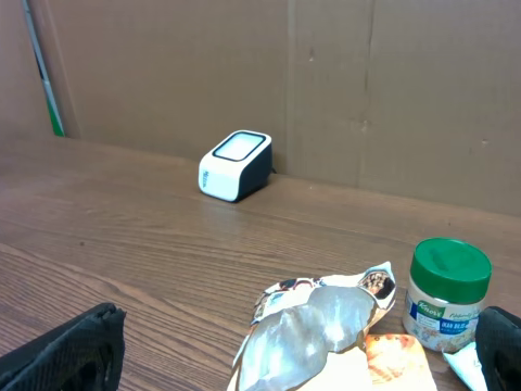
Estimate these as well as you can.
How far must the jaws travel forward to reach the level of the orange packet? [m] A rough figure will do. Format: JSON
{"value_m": 0.13}
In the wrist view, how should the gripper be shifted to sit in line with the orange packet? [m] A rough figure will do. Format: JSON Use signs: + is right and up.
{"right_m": 0.07, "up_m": -0.16}
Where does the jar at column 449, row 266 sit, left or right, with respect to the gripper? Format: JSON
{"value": "right"}
